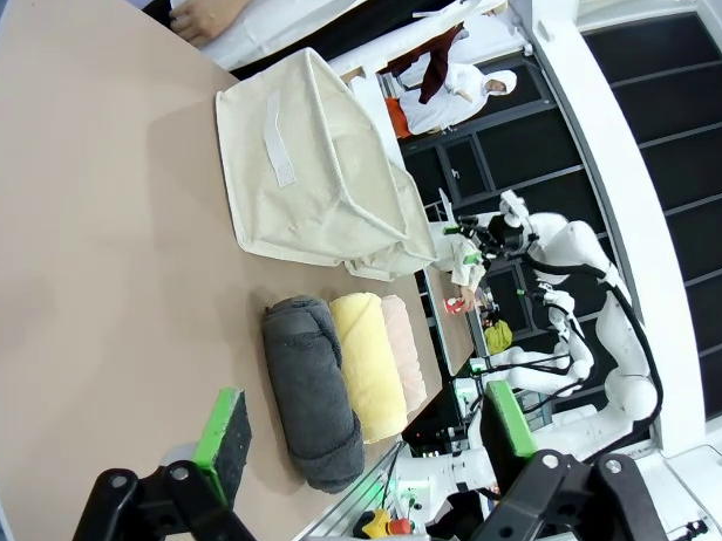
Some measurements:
Q1. Is the separation between point (682, 151) and the camera under 5 m? (Y/N)
A1. Y.

Q2. I need to know which of point (88, 225) and point (647, 57) is farther from the camera.
A2. Farther: point (647, 57)

Q3. Who's farther from the camera here, point (570, 525) or point (683, 108)?
A3. Point (683, 108) is further away.

